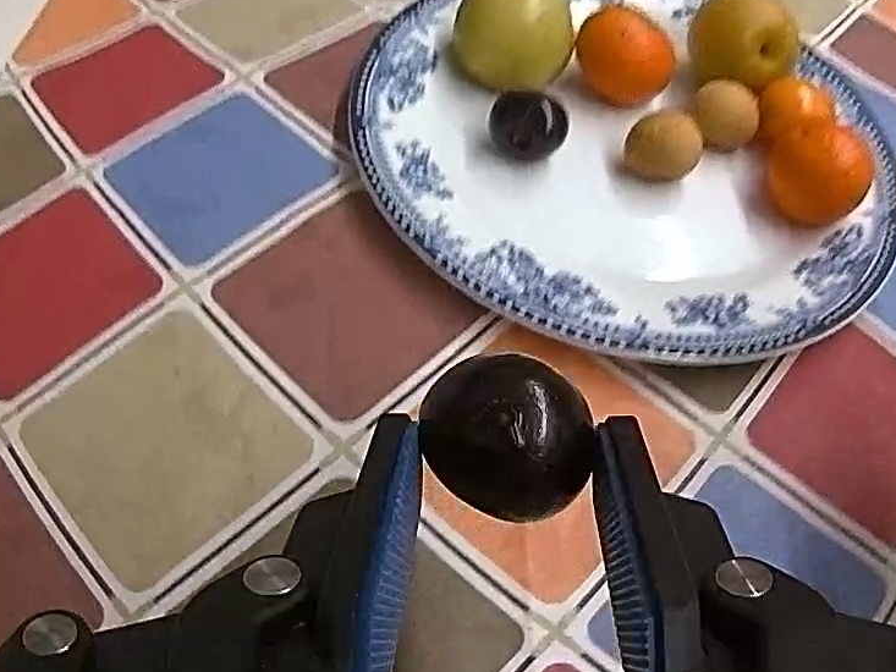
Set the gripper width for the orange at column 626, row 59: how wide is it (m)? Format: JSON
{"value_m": 0.040}
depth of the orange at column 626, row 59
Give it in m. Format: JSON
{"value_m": 0.280}
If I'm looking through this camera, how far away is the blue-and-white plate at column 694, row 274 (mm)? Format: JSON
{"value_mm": 247}
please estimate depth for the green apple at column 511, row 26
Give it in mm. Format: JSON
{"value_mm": 273}
